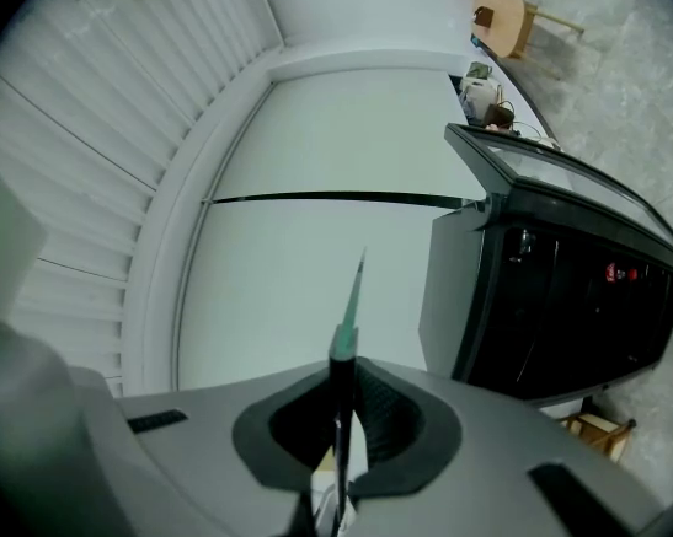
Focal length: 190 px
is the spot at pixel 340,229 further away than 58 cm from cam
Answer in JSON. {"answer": true}
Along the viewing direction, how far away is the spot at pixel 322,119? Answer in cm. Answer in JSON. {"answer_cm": 130.8}
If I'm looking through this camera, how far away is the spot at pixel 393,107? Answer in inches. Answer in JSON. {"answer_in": 46.6}
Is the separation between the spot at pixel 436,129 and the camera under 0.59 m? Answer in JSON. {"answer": false}
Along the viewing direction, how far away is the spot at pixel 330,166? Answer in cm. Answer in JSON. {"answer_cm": 114.7}
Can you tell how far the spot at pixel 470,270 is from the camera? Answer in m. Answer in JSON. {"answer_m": 0.253}
